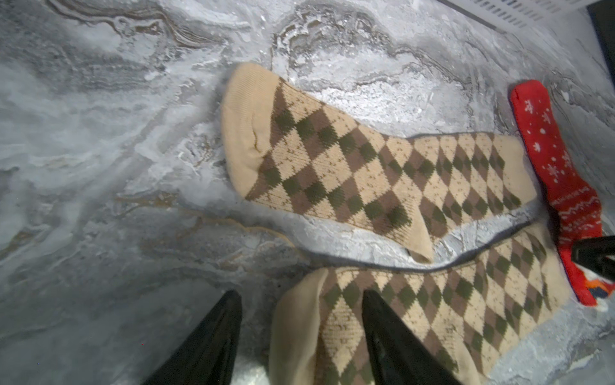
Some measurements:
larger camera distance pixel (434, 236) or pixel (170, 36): pixel (434, 236)
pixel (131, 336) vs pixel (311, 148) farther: pixel (311, 148)
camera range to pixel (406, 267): 15.9 centimeters
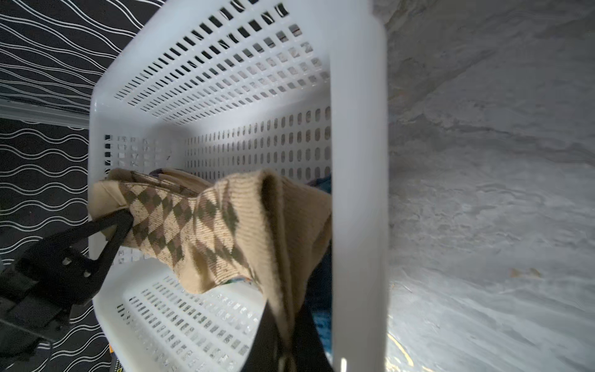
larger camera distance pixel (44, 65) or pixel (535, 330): pixel (44, 65)
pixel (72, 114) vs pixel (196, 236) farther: pixel (72, 114)
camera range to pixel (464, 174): 12.7 centimeters
